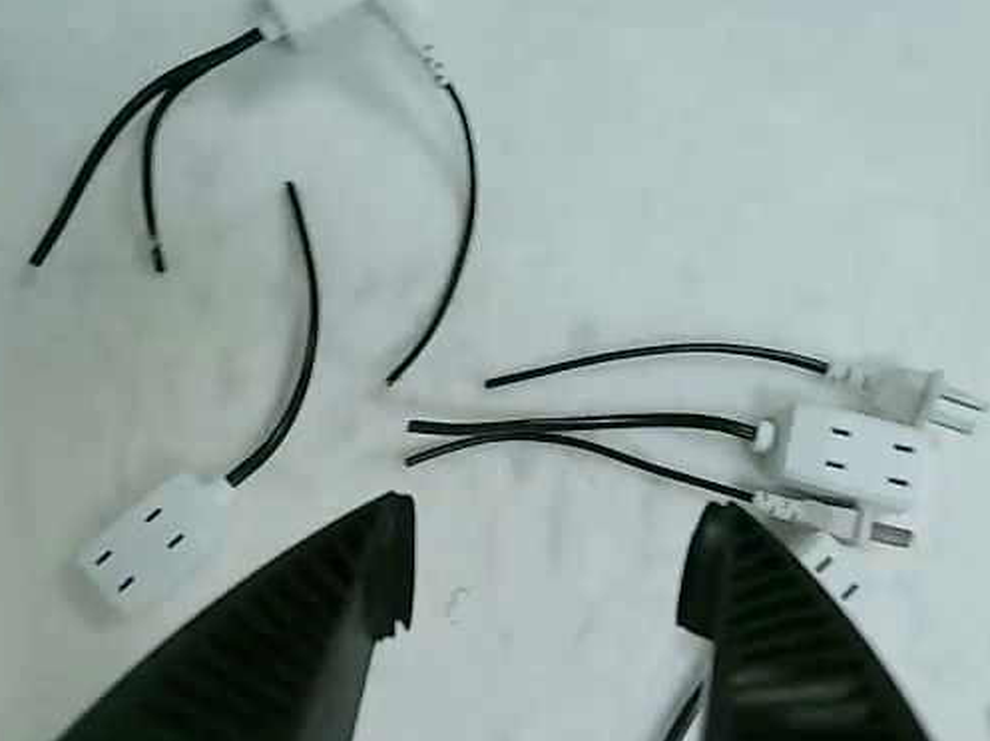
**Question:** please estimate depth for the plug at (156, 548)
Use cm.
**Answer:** 31.9

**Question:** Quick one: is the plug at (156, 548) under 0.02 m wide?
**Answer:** no

